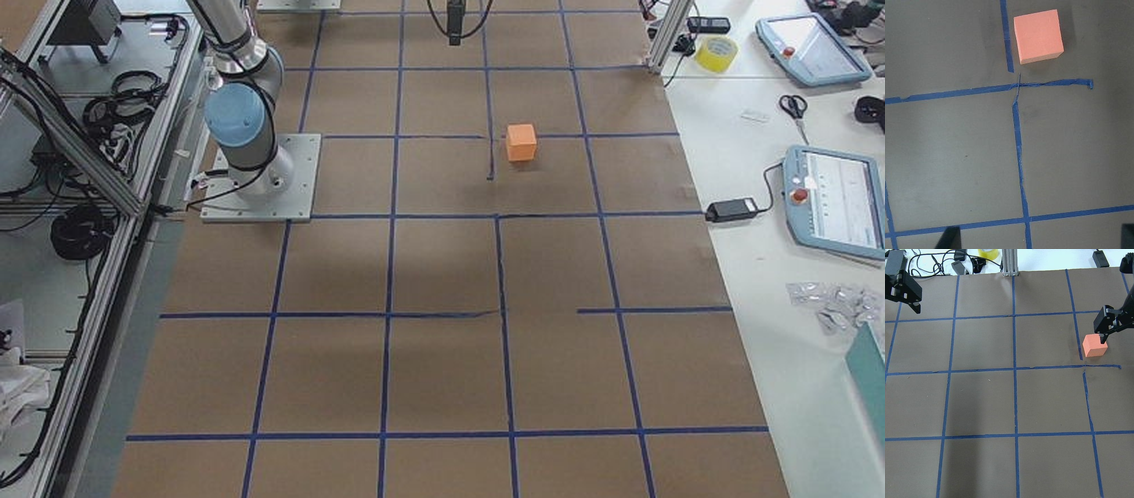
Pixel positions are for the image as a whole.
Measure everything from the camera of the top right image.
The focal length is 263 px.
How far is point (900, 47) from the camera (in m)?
0.421
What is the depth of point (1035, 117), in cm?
44.4
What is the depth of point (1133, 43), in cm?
42.9
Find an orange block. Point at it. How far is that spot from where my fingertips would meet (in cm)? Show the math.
Where the fingertips would meet: pixel (1039, 231), depth ≈ 16.0 cm
Orange block: pixel (1038, 37), depth ≈ 36.7 cm
Forward = object depth − fingertip depth = 36.7 − 16.0 = 20.7 cm
Right of the fingertips ≈ 1.5 cm
Down from the fingertips ≈ -19.7 cm
Distance = √(forward² + right² + down²) = √(20.7² + 1.5² + (-19.7)²) = 28.6 cm
